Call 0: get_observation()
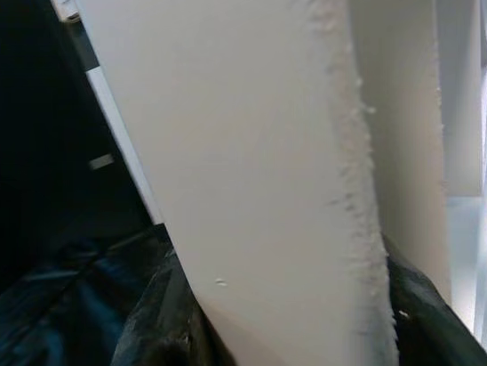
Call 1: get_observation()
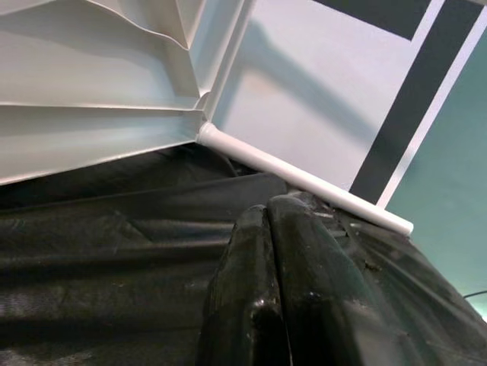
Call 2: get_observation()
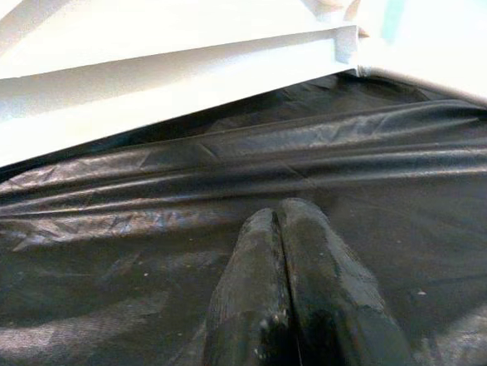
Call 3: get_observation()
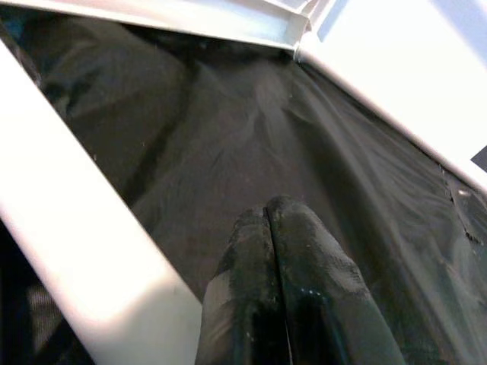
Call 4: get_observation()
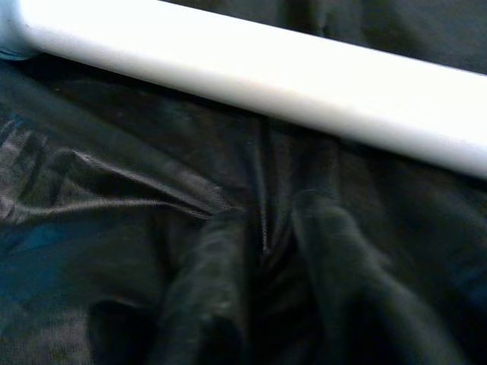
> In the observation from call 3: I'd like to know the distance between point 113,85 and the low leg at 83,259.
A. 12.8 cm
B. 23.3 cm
A
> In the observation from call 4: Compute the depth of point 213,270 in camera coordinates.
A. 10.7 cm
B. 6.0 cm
B
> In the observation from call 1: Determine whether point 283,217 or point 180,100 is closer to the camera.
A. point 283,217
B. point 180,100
A
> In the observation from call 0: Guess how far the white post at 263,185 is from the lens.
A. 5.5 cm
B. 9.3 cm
A
